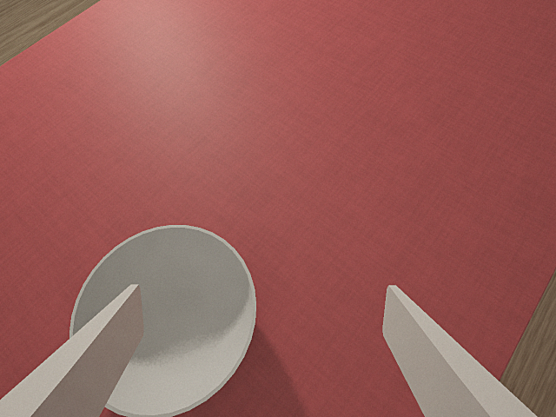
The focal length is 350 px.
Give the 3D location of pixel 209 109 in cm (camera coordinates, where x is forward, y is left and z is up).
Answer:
(48.9, 9.6, 14.1)

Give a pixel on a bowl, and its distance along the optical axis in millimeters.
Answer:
(177, 315), 361 millimeters

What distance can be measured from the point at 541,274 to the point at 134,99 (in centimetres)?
55.6

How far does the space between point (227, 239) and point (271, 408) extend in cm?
17.8

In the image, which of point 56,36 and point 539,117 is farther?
point 56,36

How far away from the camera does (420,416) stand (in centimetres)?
31.3

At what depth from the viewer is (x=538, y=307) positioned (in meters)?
1.08

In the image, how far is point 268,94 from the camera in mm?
495

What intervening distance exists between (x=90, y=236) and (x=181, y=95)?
232 mm

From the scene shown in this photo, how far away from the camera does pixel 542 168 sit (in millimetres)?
419

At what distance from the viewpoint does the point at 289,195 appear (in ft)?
1.38

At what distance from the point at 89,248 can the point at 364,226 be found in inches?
12.65

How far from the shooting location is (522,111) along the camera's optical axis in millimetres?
457

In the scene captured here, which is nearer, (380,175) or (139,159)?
(380,175)

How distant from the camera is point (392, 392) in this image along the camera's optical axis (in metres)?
0.32

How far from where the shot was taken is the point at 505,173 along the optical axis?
41.8cm

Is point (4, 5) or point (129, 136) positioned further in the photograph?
point (4, 5)

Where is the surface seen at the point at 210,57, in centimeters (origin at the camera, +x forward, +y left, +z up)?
(53.4, 10.4, 23.3)
